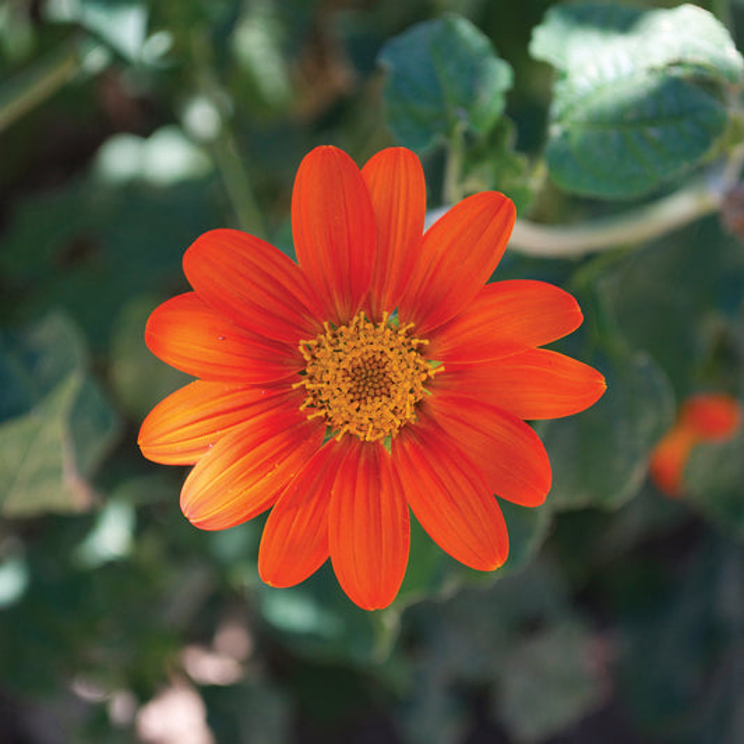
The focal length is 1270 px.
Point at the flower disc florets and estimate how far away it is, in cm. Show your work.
Pixel: (365, 377)
Opposite edges: (298, 385), (440, 366)
Size in the image = sqrt((440 - 298)**2 + (385 - 366)**2) = 143 px
Actual size ~ 2.3 cm
Depth = focal length * actual size / size in the image = 1270 * 2.3 / 143 = 20.4 cm
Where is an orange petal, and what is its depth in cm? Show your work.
Pixel: (334, 231)
Opposite edges: (323, 147), (345, 321)
Size in the image = sqrt((345 - 323)**2 + (321 - 147)**2) = 175 px
Actual size ~ 2.7 cm
Depth = focal length * actual size / size in the image = 1270 * 2.7 / 175 = 19.6 cm
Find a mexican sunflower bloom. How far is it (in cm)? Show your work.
Pixel: (362, 377)
Opposite edges: (190, 519), (512, 222)
Size in the image = sqrt((512 - 190)**2 + (519 - 222)**2) = 438 px
Actual size ~ 6.7 cm
Depth = focal length * actual size / size in the image = 1270 * 6.7 / 438 = 19.4 cm
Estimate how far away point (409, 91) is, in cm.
22.6
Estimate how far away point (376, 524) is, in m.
0.196
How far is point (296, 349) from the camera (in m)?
0.208
